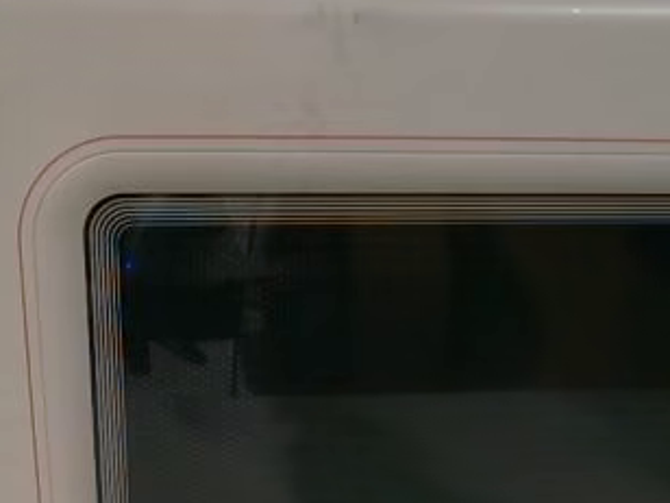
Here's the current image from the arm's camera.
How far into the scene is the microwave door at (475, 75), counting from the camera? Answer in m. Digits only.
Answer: 0.233
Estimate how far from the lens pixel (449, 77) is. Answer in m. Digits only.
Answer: 0.232
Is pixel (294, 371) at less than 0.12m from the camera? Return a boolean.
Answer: False
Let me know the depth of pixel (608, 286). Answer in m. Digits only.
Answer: 0.262
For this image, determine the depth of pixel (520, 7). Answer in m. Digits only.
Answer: 0.232
